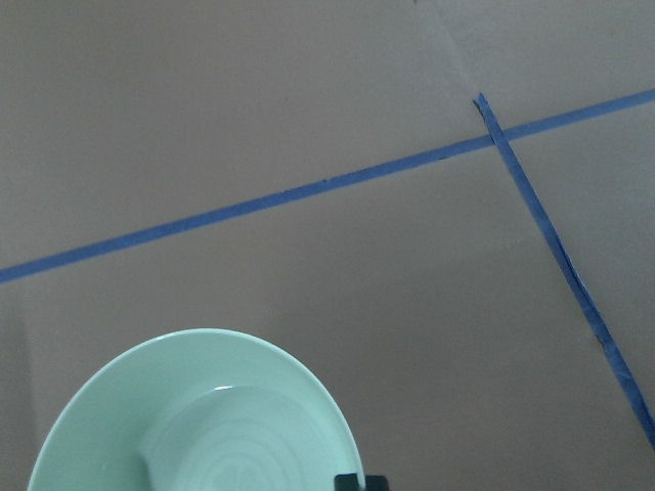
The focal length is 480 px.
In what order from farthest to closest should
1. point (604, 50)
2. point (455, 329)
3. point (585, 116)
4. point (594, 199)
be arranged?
1. point (604, 50)
2. point (585, 116)
3. point (594, 199)
4. point (455, 329)

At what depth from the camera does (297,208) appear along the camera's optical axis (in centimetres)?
36.1

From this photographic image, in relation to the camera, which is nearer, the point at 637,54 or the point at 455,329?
the point at 455,329

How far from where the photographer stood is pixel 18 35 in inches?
17.48

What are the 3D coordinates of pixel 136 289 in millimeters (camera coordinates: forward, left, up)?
(342, 138, -30)

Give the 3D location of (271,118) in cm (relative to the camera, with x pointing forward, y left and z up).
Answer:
(39.5, 4.7, 10.8)

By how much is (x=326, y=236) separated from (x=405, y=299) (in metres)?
0.073

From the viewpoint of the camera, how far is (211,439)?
213 mm

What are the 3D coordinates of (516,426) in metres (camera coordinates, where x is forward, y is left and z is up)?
(0.297, -0.118, -0.111)

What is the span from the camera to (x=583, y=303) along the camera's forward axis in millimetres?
324

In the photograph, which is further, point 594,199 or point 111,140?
point 111,140

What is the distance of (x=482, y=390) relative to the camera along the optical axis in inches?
12.05

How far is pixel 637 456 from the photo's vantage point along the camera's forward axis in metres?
0.286

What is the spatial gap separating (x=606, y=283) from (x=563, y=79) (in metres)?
0.180

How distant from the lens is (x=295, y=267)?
0.344 meters

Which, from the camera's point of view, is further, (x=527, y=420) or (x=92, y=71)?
(x=92, y=71)

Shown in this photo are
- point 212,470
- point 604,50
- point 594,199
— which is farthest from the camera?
point 604,50

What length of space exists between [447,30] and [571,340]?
0.283 m

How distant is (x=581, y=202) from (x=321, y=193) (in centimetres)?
19.4

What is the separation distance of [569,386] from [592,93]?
240 mm

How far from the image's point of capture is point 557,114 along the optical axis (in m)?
0.383

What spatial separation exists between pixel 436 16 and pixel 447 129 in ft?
0.405

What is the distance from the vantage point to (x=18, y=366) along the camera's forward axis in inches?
12.81
